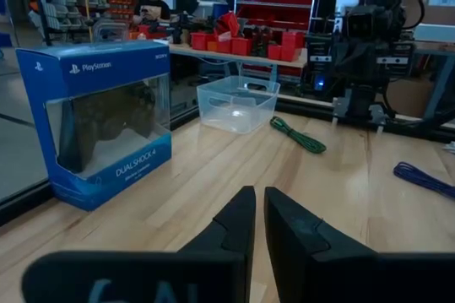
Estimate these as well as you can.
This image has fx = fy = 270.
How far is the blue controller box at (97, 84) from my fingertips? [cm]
about 26.4 cm
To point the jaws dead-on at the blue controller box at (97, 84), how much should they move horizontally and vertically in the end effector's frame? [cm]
16.4 cm to the left, then 2.6 cm up
